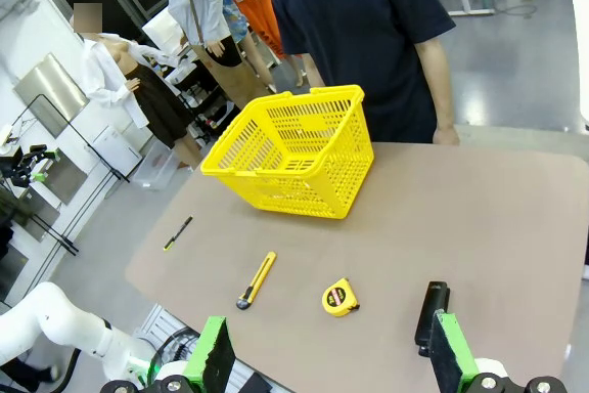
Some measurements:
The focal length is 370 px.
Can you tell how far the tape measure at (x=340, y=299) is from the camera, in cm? I'd say 65 cm.
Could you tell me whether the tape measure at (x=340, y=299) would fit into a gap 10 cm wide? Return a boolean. True
